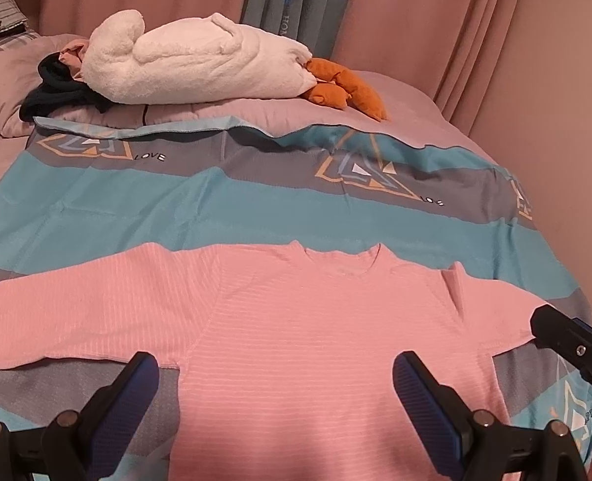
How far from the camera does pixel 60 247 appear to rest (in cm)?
29.9

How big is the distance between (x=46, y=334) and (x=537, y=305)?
2.447 feet

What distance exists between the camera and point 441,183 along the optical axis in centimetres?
66.4

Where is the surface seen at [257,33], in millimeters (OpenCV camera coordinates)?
(-80, -479, 573)

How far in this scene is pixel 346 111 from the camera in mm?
754

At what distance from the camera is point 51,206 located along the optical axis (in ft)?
1.129

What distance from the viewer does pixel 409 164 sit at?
651 mm

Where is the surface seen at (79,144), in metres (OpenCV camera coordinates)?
(-0.444, -0.215, 0.489)

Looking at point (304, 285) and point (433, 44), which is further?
point (433, 44)

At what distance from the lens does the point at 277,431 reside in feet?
0.717

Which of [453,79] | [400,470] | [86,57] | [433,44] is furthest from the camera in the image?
[453,79]

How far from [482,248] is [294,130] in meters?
0.440

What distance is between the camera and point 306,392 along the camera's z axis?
0.252 meters

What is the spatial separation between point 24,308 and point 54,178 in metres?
0.276

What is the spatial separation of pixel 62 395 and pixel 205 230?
26.4 centimetres

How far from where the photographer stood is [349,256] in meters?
0.407

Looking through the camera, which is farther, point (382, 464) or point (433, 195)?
point (433, 195)
